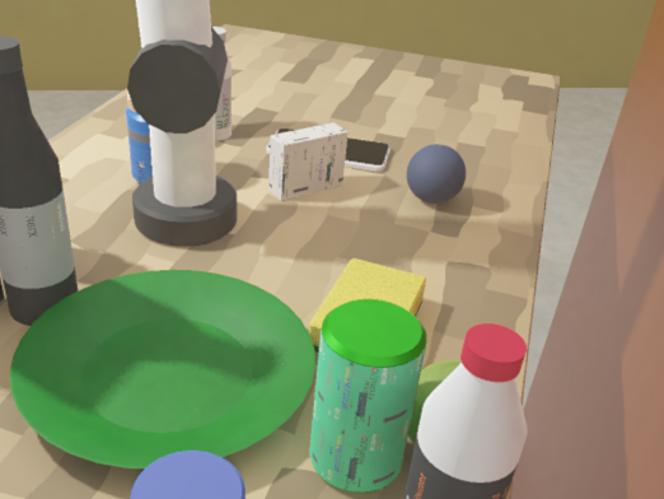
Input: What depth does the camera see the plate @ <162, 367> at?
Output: The camera is 58.0 centimetres from the plate @ <162, 367>.
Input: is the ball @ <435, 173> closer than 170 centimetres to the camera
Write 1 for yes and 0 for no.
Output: 1
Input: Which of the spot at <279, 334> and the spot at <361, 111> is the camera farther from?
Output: The more distant is the spot at <361, 111>.
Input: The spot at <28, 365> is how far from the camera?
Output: Roughly 54.7 centimetres.
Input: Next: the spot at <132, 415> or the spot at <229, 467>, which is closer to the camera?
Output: The spot at <229, 467> is closer.
